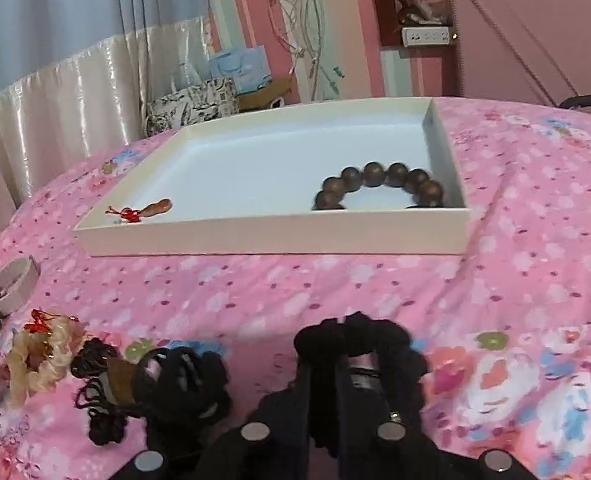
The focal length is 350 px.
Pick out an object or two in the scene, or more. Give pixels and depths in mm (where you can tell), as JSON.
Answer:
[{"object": "black hair tie", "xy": [184, 383]}, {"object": "white tray", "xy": [274, 241], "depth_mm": 230}, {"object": "small red-corded charm", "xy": [142, 208], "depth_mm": 333}, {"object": "dark bead bracelet", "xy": [377, 179]}, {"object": "black ruffled bracelet", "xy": [393, 341]}]

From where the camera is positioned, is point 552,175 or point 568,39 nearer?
point 552,175

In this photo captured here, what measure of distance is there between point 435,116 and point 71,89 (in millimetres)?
727

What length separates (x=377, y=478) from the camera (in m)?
0.061

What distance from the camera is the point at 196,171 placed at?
1.290ft

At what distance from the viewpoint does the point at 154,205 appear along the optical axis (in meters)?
0.332

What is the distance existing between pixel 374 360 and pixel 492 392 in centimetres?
6.0

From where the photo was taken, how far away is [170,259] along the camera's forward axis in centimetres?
26.3

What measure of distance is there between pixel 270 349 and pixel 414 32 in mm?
1046

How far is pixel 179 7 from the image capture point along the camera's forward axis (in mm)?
936

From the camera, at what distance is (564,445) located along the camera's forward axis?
0.091 meters

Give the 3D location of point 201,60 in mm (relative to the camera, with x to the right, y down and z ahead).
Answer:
(-343, -647, 1101)

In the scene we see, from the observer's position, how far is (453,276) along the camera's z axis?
18.6 cm

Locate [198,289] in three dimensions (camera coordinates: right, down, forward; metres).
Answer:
(-0.065, 0.032, 0.225)

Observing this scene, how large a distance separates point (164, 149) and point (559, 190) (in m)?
0.434

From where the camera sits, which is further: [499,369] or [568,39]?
[568,39]

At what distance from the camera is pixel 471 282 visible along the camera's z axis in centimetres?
17.7

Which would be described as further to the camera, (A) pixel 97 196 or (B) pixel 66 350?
(A) pixel 97 196
